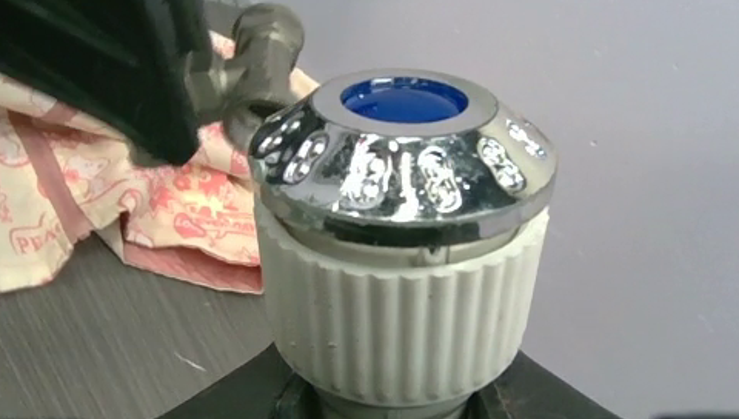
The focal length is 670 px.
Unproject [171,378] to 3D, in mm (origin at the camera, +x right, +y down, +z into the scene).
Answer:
(-134, 115, 457)

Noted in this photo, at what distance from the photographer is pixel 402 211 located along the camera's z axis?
0.07m

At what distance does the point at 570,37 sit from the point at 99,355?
19.82 inches

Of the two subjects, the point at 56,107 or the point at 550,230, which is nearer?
the point at 56,107

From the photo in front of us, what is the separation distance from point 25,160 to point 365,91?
46.2 cm

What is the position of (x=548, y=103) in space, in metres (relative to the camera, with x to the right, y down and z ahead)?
(0.182, -0.106, 0.668)

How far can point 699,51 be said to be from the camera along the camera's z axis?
0.58 meters

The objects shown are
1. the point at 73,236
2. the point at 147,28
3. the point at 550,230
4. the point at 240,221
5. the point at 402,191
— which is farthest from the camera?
the point at 550,230

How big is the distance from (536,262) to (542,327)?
632mm

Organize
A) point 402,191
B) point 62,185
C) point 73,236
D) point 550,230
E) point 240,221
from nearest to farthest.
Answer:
1. point 402,191
2. point 73,236
3. point 62,185
4. point 240,221
5. point 550,230

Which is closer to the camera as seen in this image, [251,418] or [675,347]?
[251,418]

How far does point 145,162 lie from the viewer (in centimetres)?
23.4

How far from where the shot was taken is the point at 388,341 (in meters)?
0.08

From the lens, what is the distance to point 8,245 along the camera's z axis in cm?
43.5

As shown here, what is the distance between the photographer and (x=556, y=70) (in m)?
0.66

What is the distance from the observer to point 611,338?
0.64 metres

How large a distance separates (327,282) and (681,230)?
599mm

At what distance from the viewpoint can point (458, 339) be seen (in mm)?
80

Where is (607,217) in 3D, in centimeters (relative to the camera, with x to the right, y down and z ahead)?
(23.3, 0.8, 63.8)

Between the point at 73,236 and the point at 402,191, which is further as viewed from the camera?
the point at 73,236

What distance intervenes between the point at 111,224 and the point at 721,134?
20.05 inches

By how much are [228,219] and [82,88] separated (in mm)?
358

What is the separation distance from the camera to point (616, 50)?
625 mm
